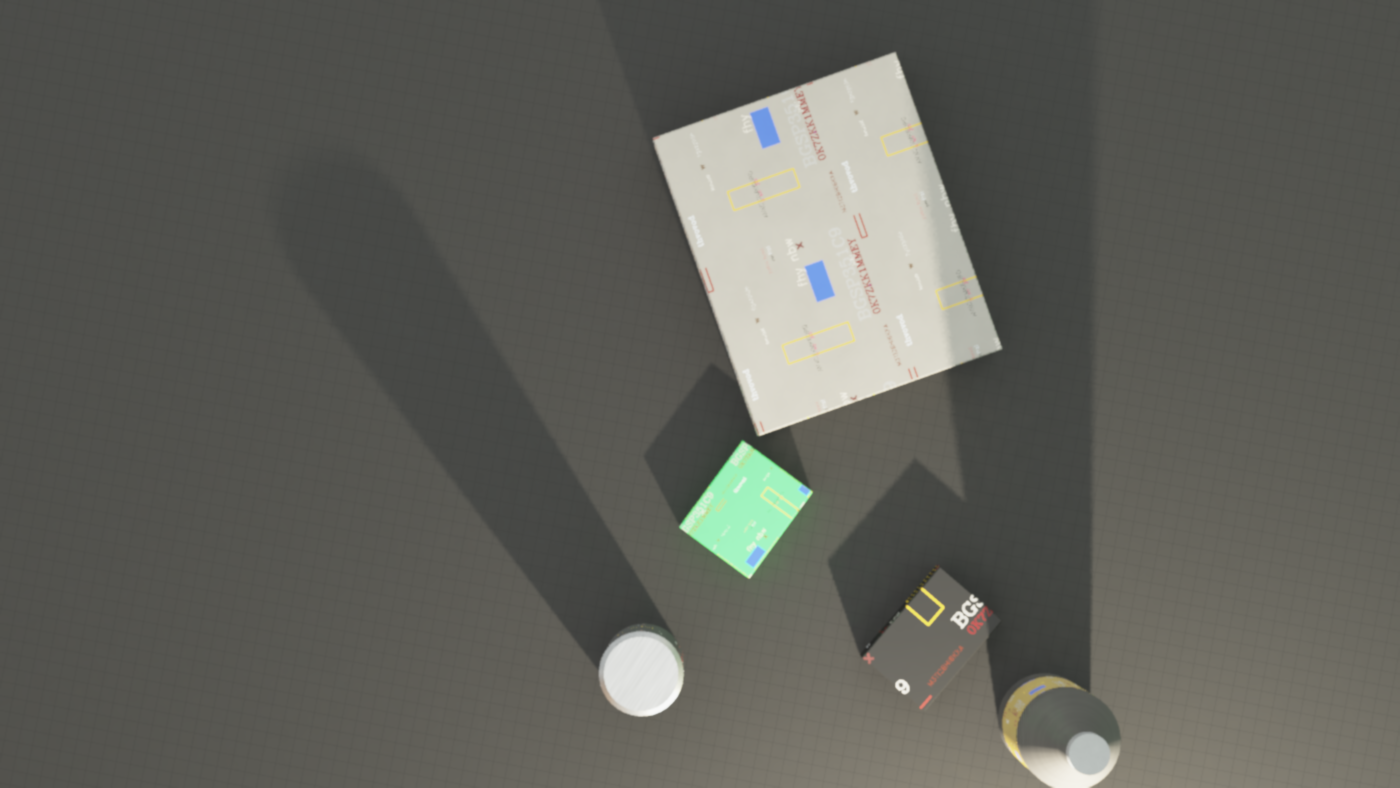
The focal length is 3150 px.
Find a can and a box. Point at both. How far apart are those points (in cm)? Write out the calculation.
Can: pixel (642, 670), depth ≈ 245.6 cm
Box: pixel (826, 243), depth ≈ 252.2 cm
Offset in the image plane ≈ 36.7 cm
Depth offset = 252.2 − 245.6 = 6.6 cm
Total distance = √(offset in the image plane² + depth offset²) = √(36.7² + 6.6²) = 37.3 cm
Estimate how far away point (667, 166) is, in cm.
252.3
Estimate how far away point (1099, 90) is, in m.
2.587
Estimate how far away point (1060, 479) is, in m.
2.580
